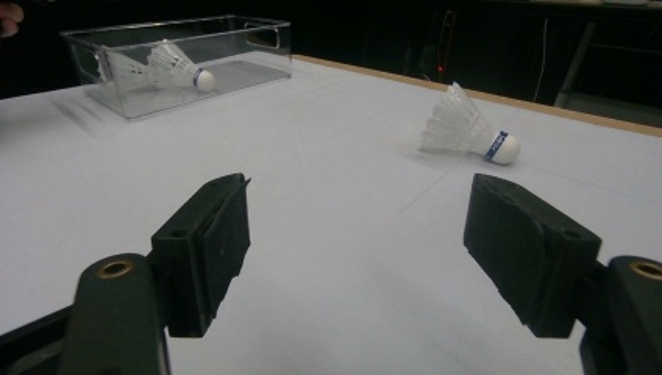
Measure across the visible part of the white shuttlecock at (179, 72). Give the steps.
Real span ~ 4.0 cm
Endpoints: (169, 86), (190, 59)
Apparent span = sqrt((190 - 169)**2 + (86 - 59)**2) = 34 px
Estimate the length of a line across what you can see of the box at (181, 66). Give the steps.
Real span ~ 27.2 cm
Endpoints: (80, 77), (289, 55)
Apparent span = sqrt((289 - 80)**2 + (77 - 55)**2) = 210 px
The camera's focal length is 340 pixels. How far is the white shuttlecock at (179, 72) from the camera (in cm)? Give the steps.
Distance from the camera = focal length * real span / apparent span = 340 * 4.0 / 34 = 40.0 cm
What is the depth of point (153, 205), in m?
0.245
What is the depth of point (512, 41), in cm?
147.2
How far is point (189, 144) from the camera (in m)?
0.329
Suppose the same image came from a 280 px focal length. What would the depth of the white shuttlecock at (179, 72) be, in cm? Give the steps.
Distance from the camera = focal length * real span / apparent span = 280 * 4.0 / 34 = 32.9 cm
